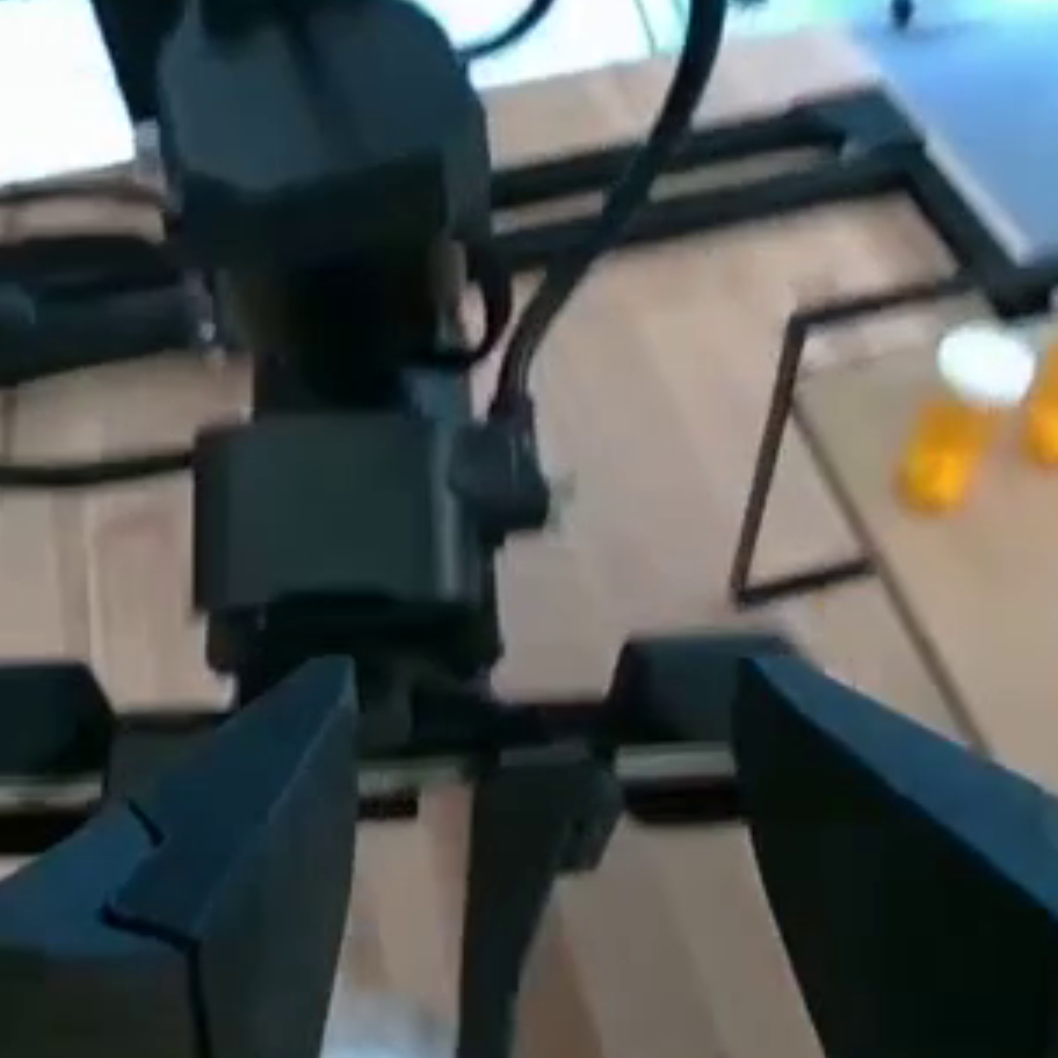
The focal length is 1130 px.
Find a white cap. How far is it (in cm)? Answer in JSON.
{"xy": [986, 363], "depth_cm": 32.1}
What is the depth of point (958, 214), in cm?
64.6
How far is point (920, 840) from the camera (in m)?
0.072
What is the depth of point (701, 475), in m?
0.560
